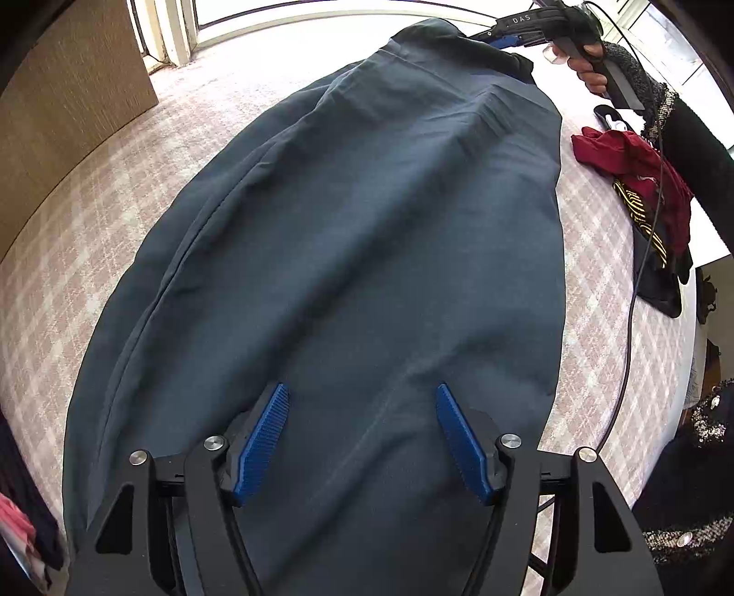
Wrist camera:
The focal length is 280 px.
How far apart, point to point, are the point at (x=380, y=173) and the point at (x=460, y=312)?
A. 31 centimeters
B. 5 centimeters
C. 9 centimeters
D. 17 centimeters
C. 9 centimeters
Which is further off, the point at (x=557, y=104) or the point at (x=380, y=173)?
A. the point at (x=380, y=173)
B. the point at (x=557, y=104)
B. the point at (x=557, y=104)
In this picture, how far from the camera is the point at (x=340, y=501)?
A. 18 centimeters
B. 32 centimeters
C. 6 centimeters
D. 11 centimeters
D. 11 centimeters
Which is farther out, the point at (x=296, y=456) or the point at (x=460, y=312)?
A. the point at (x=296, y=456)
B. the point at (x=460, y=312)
B. the point at (x=460, y=312)
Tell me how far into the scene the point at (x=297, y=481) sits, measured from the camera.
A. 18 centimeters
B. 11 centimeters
B. 11 centimeters
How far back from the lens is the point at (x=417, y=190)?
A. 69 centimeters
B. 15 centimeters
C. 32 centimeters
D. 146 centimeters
B. 15 centimeters
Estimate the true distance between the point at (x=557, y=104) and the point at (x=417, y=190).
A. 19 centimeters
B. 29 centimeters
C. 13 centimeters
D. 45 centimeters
D. 45 centimeters
